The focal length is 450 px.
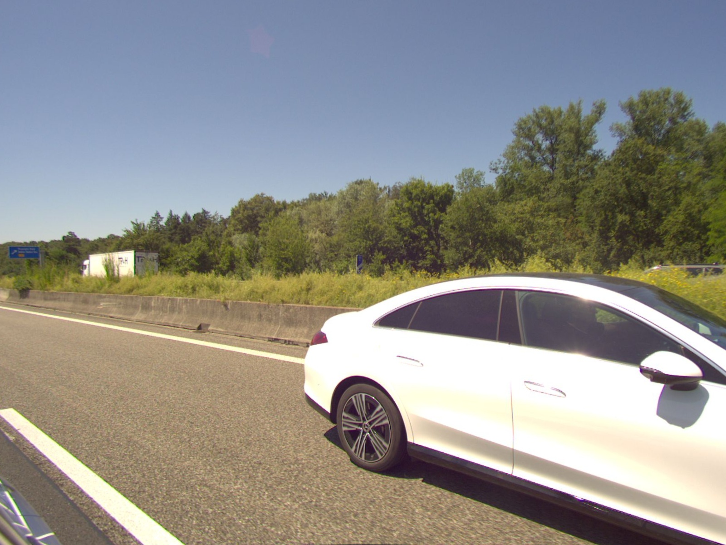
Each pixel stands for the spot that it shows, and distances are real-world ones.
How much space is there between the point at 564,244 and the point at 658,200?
25.0 m

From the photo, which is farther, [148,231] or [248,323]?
[148,231]

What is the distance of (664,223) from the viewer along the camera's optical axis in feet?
160

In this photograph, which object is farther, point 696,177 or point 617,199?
point 617,199

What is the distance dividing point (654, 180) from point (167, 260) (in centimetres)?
5427

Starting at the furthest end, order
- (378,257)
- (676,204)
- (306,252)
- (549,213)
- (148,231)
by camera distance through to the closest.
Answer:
(148,231), (676,204), (306,252), (378,257), (549,213)

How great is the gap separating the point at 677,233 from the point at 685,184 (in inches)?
199

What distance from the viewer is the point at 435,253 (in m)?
41.7

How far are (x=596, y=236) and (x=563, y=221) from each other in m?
24.2

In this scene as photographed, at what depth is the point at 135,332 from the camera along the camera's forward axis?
12.0 metres

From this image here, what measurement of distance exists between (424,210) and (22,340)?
33.6 meters

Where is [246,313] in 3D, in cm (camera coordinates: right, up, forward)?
(-285, -98, 1116)

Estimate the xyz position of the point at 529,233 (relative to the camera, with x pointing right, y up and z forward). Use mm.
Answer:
(12705, 2894, 34448)

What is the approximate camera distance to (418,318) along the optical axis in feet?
15.2

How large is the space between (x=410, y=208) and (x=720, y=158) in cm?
4844

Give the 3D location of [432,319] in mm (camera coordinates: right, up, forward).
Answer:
(728, -476, 4743)

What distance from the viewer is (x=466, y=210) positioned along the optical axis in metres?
33.0

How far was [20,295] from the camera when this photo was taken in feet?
87.2

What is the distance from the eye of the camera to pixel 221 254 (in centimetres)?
6101

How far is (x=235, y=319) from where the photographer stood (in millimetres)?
11448

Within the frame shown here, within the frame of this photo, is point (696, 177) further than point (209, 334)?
Yes

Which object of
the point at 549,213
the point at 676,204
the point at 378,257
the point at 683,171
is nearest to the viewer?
the point at 549,213

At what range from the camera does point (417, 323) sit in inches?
173
